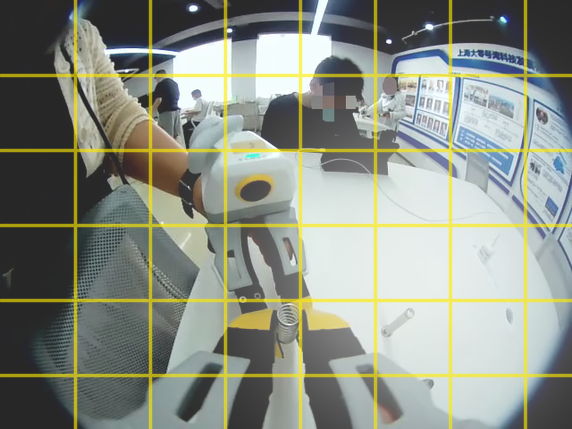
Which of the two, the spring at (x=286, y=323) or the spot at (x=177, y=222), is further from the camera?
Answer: The spot at (x=177, y=222).
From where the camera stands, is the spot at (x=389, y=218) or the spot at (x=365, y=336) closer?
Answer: The spot at (x=365, y=336).
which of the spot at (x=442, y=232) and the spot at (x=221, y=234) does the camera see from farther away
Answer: The spot at (x=442, y=232).
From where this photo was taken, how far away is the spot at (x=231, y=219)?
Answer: 6.1 inches.
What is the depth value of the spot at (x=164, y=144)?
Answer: 7.9 inches.
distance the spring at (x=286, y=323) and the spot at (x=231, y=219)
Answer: 3.7 inches.
